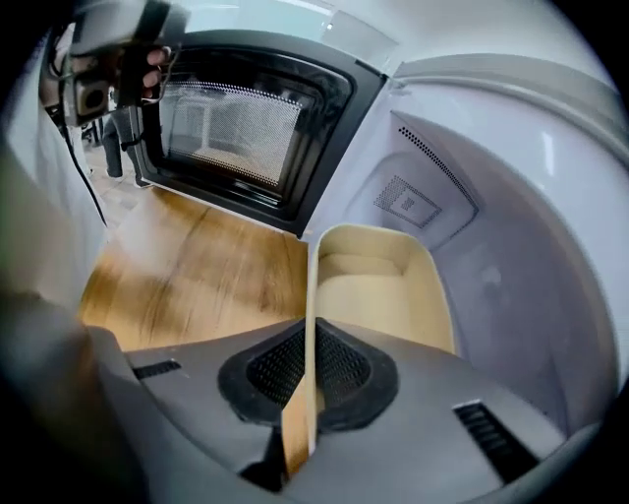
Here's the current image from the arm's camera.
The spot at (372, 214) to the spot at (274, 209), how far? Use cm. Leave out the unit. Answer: 14.4
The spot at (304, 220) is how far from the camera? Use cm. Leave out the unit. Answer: 21.8
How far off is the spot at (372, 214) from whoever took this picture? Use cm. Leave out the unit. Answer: 20.2
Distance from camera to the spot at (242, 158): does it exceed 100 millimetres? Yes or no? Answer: Yes
